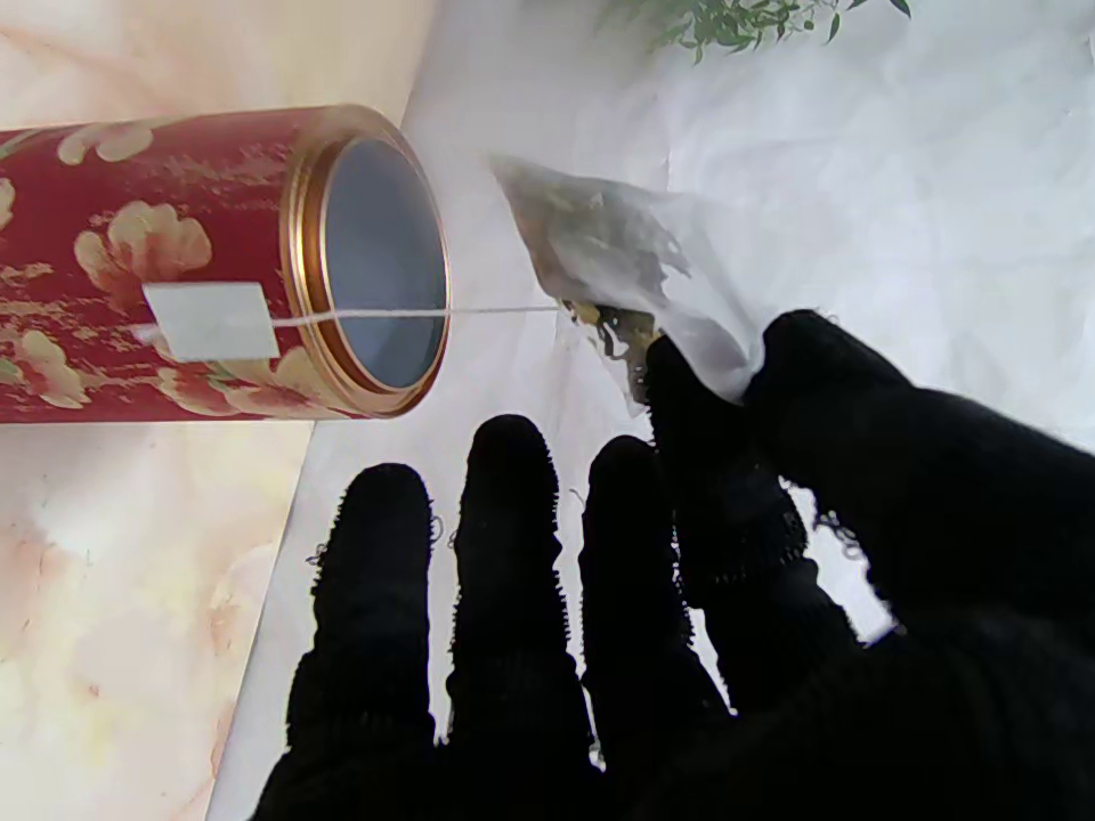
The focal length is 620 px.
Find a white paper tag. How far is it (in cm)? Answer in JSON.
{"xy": [210, 320], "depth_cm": 17.1}
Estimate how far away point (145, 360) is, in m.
0.179
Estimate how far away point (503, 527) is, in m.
0.119
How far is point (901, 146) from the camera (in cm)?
49.9
